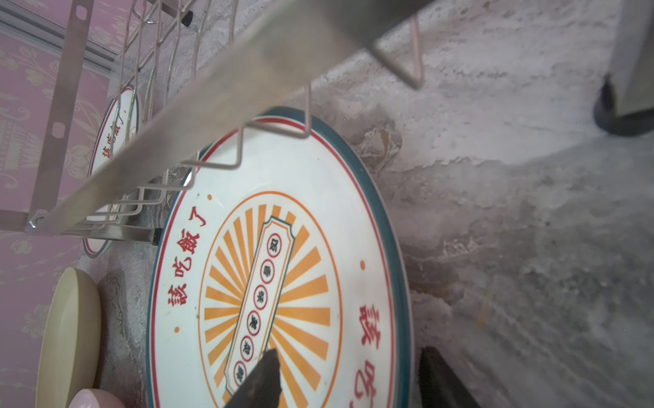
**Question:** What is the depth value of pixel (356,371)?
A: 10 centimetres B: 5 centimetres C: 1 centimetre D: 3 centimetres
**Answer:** A

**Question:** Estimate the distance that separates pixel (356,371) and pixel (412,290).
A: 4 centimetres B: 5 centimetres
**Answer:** A

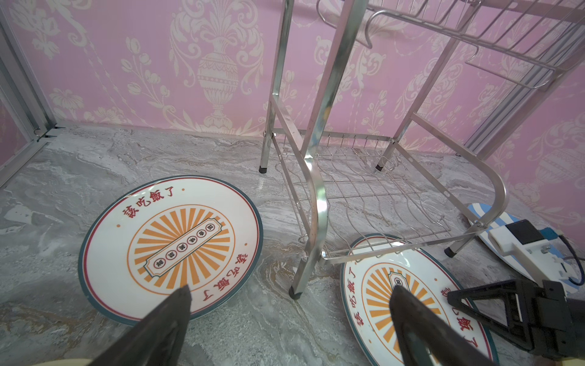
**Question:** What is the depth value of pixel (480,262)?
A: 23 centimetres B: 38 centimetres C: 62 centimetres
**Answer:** B

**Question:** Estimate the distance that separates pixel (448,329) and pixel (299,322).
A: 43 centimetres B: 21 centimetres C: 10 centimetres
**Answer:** B

